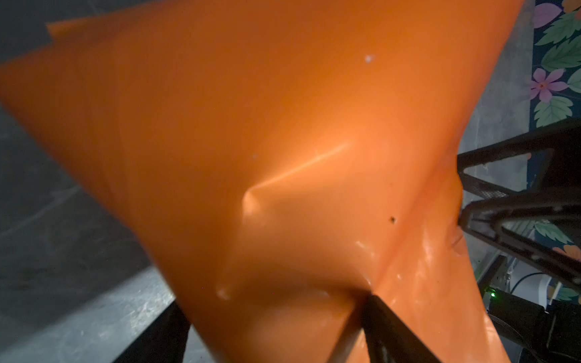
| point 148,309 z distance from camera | 10.3 centimeters. |
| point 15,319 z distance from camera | 7.8 centimeters. |
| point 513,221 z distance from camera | 9.4 centimeters. |
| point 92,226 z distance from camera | 8.7 centimeters. |
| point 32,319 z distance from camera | 8.1 centimeters. |
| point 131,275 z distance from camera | 9.7 centimeters. |
